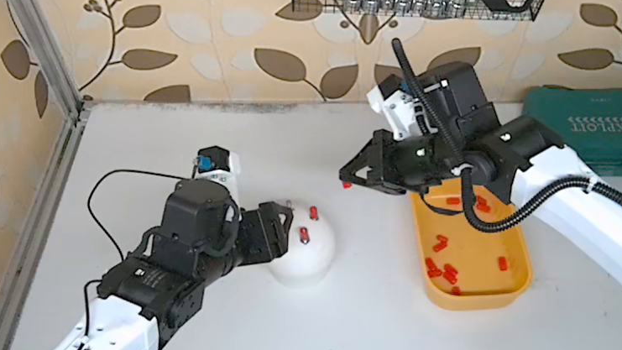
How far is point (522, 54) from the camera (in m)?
1.17
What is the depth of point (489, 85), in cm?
123.2
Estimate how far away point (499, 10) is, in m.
0.90
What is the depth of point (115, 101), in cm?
124.3
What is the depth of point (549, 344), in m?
0.89
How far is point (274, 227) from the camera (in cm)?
73.3
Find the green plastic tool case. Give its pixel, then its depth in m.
(618, 131), 1.119 m
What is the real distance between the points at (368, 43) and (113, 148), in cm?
53.0
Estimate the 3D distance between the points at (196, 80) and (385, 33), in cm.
38.3
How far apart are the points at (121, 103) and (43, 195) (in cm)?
23.1
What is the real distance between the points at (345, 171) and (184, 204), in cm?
26.1
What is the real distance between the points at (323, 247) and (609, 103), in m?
0.64
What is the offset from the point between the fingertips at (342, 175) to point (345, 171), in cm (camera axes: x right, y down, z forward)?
0.4, -0.5, -1.3
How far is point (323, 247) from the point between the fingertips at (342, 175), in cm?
15.2
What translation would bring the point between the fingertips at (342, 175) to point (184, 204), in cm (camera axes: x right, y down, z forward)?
-15.8, 2.6, -21.5
